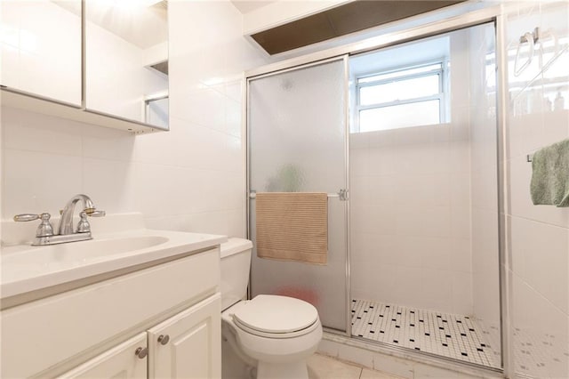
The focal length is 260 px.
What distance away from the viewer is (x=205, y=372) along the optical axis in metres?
0.84

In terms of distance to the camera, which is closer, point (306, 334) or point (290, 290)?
point (306, 334)

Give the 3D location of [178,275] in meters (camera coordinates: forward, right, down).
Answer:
(0.75, -0.31, 0.25)

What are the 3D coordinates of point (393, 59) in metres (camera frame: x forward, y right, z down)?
(2.24, 0.94, -1.13)

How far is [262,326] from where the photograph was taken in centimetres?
111

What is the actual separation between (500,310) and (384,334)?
0.69m

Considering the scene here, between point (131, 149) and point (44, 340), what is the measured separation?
33.2 inches

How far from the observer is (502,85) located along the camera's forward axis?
126cm

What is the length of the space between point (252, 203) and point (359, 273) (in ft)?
3.92

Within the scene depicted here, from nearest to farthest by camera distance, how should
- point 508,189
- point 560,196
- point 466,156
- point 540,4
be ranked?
point 560,196, point 540,4, point 508,189, point 466,156

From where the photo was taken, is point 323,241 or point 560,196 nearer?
point 560,196

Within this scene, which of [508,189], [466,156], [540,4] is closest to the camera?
[540,4]

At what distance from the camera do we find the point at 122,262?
1.92 ft

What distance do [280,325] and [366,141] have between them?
171 centimetres

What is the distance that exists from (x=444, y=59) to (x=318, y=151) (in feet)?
5.00

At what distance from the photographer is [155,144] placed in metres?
1.24

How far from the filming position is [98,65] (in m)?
0.95

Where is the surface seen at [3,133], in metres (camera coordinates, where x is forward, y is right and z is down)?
(0.78, -0.85, -0.17)

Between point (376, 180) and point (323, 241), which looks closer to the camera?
point (323, 241)

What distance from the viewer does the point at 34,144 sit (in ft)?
2.78

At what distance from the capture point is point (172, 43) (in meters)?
1.35

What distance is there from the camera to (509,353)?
1242 mm

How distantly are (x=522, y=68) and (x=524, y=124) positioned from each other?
0.74ft
